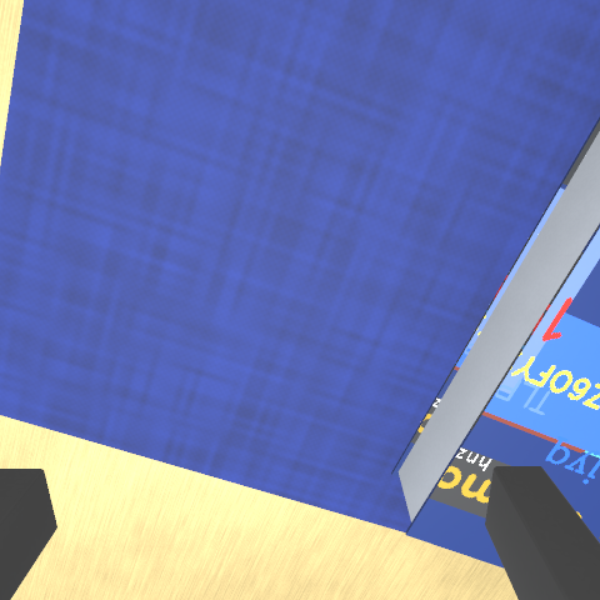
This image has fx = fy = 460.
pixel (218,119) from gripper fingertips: 9.2 centimeters
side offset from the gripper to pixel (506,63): right 5.7 centimeters
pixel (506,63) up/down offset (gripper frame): up 7.9 centimeters
